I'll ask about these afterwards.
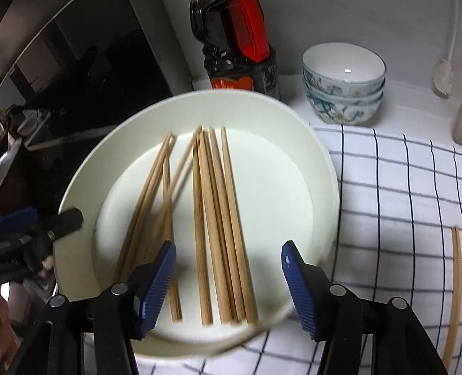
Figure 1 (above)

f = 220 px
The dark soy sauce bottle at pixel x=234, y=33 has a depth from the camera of 8.7in.
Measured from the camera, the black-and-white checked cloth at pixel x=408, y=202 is 7.8in away.
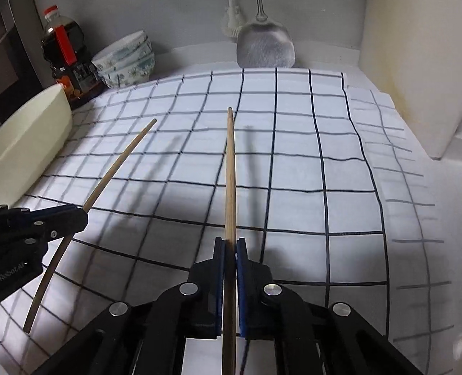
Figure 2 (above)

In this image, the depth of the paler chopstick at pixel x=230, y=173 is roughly 6.2in.
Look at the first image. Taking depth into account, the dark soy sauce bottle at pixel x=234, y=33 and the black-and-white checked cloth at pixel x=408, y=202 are 11.3in apart.
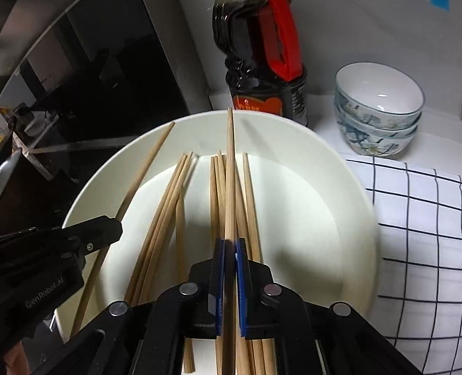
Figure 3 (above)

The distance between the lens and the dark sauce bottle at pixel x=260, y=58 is 8.1in.
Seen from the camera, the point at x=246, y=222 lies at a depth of 8.1in.
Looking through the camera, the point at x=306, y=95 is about 9.7in away.
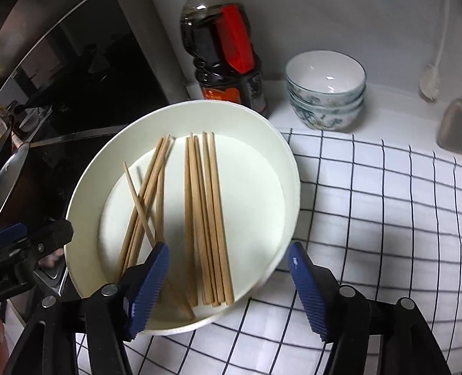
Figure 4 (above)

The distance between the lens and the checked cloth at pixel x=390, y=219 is 8.8in.
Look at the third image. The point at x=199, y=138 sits 10.2in from the camera.
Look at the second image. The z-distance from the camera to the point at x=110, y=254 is 6.3in.
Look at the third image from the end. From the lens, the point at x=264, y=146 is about 8.5in away.
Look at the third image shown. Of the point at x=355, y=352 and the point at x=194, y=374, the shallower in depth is the point at x=355, y=352.
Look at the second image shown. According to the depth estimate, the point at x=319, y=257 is 5.5in from the camera.
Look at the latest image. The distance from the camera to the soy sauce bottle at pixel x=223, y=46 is 9.5in.
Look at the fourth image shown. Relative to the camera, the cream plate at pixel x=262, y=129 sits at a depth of 9.8in.
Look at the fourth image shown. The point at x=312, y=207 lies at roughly 10.1in from the camera.
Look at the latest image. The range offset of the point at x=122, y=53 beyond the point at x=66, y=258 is 3.4in.
